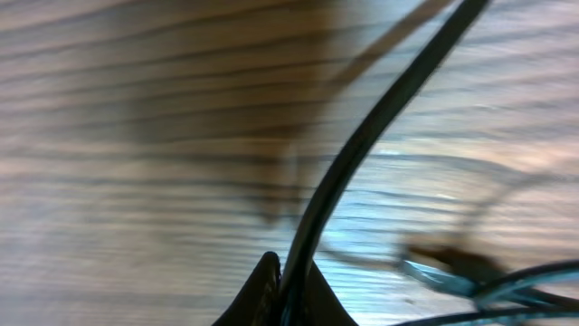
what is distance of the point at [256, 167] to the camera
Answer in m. 0.096
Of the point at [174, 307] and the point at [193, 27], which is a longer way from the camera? point at [174, 307]
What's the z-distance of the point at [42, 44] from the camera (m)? 0.081
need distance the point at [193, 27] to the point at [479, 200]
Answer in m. 0.103
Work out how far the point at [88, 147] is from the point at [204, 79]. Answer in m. 0.048
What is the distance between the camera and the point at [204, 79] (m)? 0.083
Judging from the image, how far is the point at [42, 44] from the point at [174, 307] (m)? 0.113
